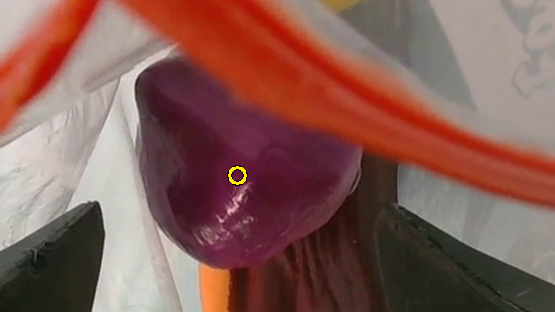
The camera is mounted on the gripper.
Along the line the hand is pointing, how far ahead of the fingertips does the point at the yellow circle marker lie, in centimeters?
0.6 cm
